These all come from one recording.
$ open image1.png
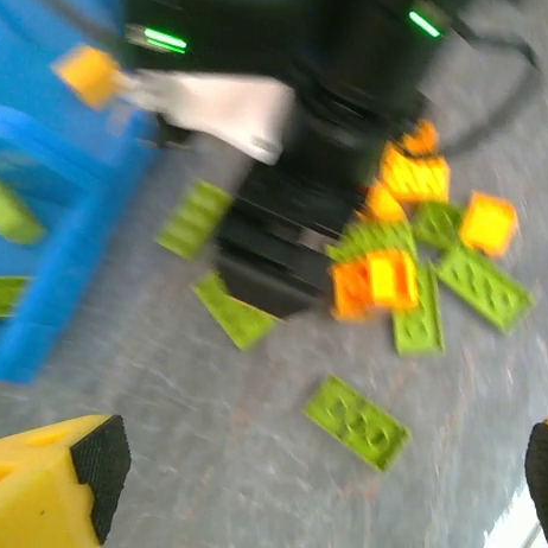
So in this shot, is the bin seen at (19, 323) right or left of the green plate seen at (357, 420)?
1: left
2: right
1
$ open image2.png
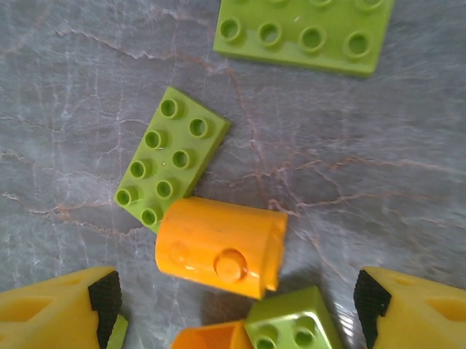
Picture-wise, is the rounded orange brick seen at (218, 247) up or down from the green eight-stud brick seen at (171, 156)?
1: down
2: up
1
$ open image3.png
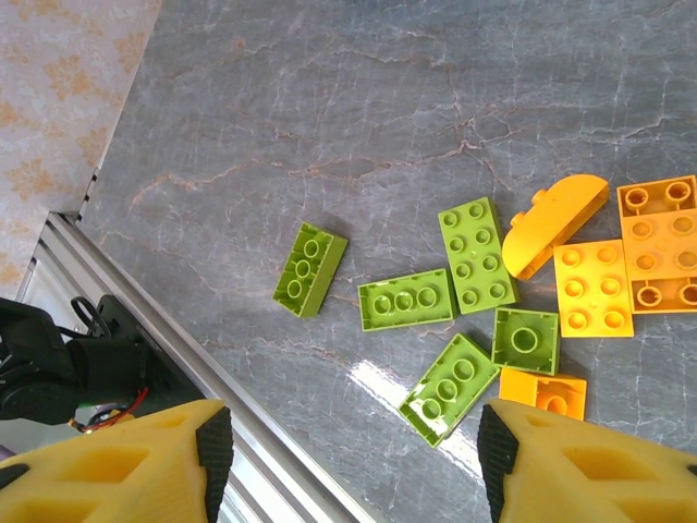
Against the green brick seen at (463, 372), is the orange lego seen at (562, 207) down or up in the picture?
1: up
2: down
1
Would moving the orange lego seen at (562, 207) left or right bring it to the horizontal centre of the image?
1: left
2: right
1
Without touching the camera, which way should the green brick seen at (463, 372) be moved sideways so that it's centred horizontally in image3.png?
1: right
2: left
2
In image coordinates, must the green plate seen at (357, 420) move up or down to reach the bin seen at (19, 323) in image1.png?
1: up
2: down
1
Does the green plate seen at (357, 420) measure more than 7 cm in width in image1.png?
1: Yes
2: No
2
